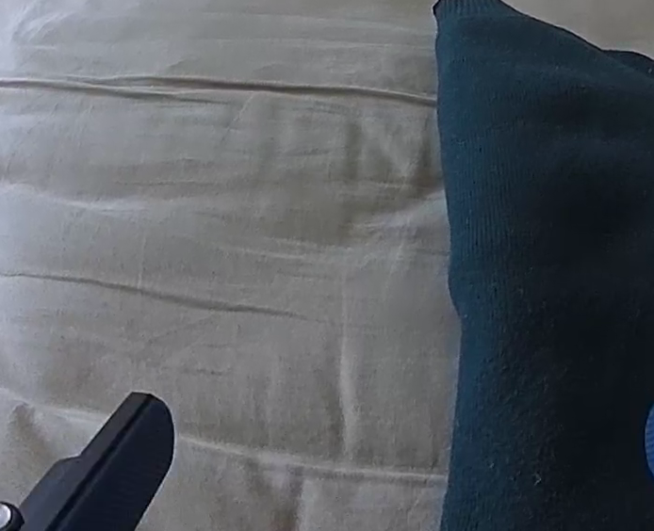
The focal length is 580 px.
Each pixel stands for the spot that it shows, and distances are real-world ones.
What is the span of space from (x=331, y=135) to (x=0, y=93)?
0.816 ft

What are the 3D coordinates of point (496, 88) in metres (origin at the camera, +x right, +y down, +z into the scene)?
(0.085, -0.090, 0.275)

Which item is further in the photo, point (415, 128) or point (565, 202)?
point (415, 128)

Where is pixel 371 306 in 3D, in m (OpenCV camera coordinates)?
(0.018, 0.017, 0.234)

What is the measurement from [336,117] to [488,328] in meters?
0.15

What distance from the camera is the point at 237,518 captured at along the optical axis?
0.621 feet

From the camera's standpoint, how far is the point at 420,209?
0.26 meters

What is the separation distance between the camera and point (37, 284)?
0.26m

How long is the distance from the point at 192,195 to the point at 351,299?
0.10 m

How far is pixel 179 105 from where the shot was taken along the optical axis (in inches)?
12.40

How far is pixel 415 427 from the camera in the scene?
20.3 centimetres

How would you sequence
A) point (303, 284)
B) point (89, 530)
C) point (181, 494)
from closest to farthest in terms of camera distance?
point (89, 530) < point (181, 494) < point (303, 284)

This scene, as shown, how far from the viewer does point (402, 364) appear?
21.8 cm

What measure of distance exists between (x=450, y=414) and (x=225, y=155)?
0.557 ft

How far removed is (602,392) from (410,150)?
156 millimetres

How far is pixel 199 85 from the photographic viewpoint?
1.063 ft

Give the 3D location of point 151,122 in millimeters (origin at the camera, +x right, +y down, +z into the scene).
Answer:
(-101, -78, 310)

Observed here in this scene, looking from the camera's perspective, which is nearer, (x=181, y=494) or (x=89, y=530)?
(x=89, y=530)

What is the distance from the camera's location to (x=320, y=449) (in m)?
0.20

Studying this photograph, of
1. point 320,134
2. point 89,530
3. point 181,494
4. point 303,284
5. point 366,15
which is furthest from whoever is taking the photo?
point 366,15

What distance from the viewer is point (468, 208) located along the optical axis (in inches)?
9.48

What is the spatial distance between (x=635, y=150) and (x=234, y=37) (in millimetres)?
253
